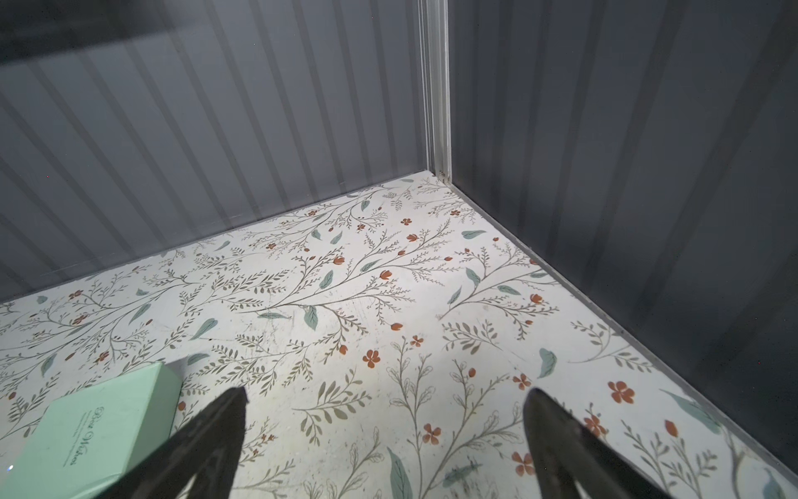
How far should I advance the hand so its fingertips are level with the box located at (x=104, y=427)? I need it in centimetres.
6.9 centimetres along the approach axis.
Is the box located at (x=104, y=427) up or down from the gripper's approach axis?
Move down.
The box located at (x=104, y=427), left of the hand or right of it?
Going by the photo, left.
